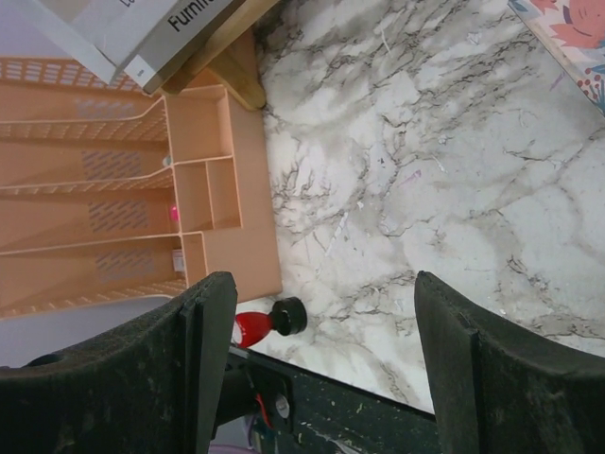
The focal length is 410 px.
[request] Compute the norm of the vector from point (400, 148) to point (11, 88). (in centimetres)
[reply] 57.8 cm
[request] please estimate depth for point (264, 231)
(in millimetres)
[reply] 478 mm
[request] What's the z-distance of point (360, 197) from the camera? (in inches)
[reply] 14.4 in
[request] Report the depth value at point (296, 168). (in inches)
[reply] 17.4 in
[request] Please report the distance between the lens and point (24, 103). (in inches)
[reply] 24.4 in
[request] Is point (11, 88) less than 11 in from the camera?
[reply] No
